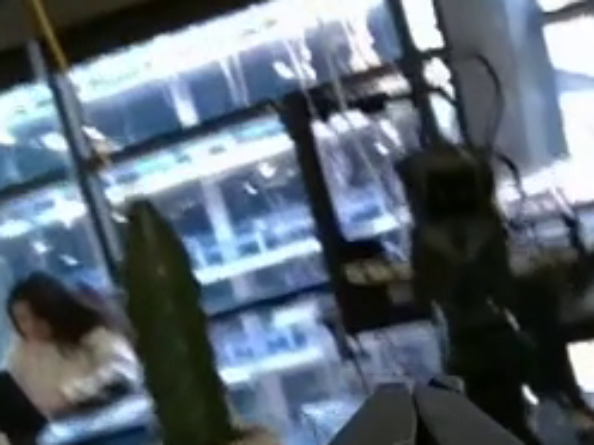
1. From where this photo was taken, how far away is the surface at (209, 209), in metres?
3.402 m
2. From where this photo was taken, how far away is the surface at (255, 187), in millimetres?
3384 mm
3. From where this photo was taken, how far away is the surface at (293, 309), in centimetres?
334.9 cm
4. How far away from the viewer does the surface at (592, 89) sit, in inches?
125.3 in
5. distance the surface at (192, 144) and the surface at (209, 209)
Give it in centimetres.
28.6 cm
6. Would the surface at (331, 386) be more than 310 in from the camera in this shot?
no
